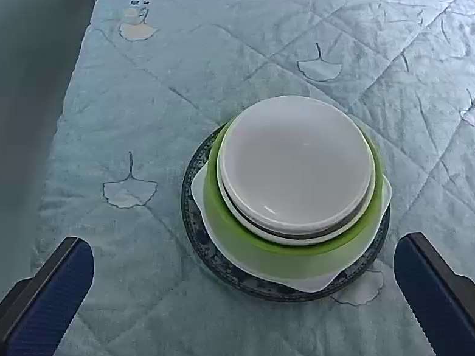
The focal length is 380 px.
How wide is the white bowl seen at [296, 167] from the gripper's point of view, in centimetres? 10.1cm
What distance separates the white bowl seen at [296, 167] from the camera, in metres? 0.245m
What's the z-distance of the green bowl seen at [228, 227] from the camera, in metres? 0.243m
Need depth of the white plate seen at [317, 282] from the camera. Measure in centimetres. 25.7cm
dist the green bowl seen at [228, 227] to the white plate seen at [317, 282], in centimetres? 8.1cm
